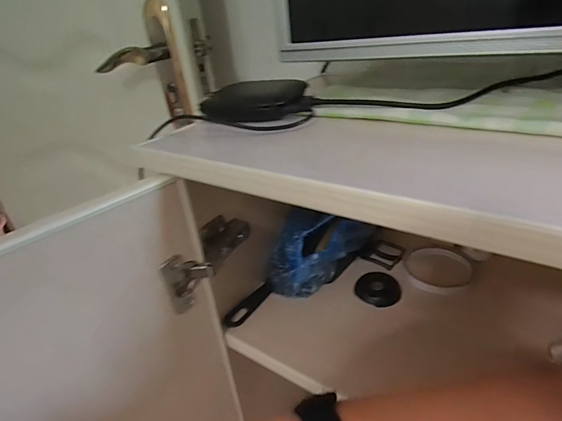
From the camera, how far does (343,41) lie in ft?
1.381

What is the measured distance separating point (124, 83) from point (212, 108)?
0.318 m

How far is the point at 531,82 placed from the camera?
0.346 m

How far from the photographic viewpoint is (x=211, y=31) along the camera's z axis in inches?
21.86

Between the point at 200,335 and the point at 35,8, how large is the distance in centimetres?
67.2

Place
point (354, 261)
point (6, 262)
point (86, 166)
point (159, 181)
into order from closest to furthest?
point (6, 262), point (159, 181), point (354, 261), point (86, 166)

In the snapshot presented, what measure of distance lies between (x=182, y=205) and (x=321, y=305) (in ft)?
0.698

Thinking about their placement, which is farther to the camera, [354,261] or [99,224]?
[354,261]

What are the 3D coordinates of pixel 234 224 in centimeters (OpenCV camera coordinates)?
(-5.2, 1.6, 41.0)

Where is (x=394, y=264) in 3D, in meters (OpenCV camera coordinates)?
(0.150, 0.071, 0.490)

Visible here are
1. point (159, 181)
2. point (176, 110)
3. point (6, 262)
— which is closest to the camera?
point (6, 262)

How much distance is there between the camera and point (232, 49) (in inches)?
23.86

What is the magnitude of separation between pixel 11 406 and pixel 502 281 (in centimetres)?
49.1

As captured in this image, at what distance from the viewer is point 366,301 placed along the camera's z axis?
0.441 metres

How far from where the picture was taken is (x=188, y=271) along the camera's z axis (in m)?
0.363

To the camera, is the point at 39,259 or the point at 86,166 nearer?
the point at 39,259

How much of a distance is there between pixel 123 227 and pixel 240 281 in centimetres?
18.7

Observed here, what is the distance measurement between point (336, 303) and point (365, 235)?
0.090 metres

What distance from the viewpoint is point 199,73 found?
21.44 inches

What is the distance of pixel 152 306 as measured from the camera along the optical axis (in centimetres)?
34.0

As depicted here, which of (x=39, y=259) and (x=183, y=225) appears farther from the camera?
(x=183, y=225)

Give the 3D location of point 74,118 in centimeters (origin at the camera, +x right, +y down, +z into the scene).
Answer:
(-46.2, -20.4, 82.4)

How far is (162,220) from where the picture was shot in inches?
12.48
